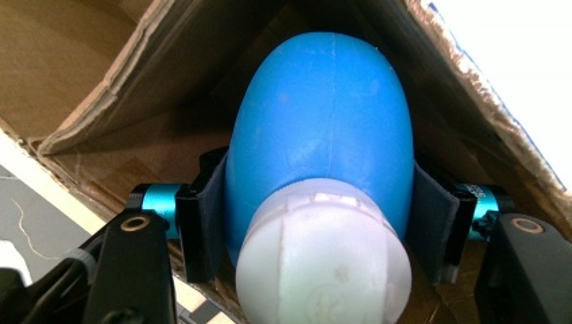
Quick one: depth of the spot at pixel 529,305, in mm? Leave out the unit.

52

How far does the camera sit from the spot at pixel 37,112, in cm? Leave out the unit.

8.9

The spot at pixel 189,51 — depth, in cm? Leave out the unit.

11.3

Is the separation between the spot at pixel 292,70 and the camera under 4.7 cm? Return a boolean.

False

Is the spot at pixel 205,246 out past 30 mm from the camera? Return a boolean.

True

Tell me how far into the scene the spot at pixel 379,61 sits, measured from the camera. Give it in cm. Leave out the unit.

9.1

